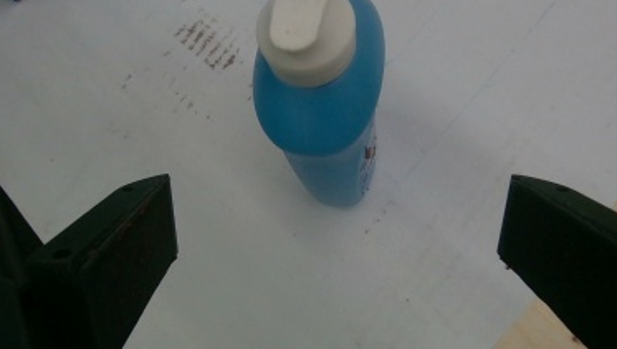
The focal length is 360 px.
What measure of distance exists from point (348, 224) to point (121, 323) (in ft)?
0.740

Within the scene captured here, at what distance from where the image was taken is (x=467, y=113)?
0.289 metres

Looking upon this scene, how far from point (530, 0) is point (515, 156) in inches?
5.43

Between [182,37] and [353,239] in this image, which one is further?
[182,37]

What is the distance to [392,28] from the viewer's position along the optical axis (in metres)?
0.315

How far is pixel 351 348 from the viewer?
0.266m

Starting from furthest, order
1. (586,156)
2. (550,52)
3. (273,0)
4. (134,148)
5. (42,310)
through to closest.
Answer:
1. (134,148)
2. (550,52)
3. (586,156)
4. (273,0)
5. (42,310)

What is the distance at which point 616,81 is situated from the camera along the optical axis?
278 millimetres

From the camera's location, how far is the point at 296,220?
11.48 inches

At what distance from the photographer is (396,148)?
0.959 feet

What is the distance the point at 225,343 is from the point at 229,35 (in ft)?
0.891

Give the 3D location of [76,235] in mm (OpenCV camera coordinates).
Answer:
(-43, 11, 65)

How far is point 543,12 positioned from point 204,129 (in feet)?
1.002

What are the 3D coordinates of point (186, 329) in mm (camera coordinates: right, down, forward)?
(-98, 125, 287)

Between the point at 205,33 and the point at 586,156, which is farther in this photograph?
the point at 205,33

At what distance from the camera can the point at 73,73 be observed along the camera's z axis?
35.8cm

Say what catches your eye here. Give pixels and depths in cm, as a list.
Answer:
- white flip cap [306,33]: 10.5 cm

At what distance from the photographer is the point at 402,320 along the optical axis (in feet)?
0.867
